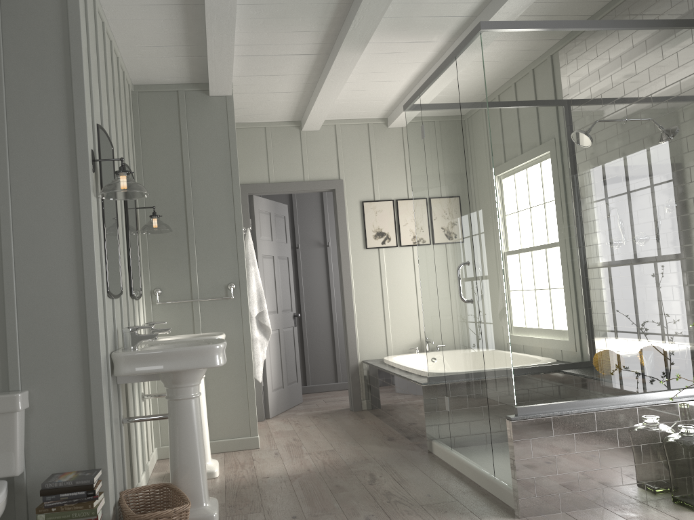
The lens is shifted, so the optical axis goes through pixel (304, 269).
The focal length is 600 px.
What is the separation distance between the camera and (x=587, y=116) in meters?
2.97

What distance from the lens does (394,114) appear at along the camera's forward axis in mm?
5594

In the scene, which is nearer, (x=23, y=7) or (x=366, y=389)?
(x=23, y=7)

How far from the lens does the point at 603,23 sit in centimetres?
299

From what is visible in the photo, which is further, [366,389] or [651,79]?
[366,389]

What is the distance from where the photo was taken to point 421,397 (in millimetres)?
4022

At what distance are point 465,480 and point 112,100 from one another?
3005 mm

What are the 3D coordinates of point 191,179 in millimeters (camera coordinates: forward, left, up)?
(4522, 857, 677)

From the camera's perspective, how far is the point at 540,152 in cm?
292

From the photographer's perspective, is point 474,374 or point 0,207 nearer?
point 0,207

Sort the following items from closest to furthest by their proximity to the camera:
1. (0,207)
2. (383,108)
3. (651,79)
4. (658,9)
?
(0,207)
(651,79)
(658,9)
(383,108)

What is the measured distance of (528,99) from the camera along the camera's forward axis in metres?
2.93

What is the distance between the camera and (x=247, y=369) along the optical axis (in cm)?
449

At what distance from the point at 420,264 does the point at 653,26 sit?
1.84 m

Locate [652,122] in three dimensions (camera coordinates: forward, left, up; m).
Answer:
(3.02, -1.75, 0.74)

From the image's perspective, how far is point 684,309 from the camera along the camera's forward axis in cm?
298

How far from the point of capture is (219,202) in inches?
179

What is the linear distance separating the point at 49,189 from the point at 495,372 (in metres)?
2.30

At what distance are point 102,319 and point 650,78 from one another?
2.96 m

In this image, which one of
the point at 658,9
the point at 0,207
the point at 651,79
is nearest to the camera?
the point at 0,207

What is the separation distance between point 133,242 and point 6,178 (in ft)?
4.20

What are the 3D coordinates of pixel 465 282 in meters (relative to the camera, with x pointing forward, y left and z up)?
(3.31, -0.88, -0.07)

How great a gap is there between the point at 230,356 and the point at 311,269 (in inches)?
104
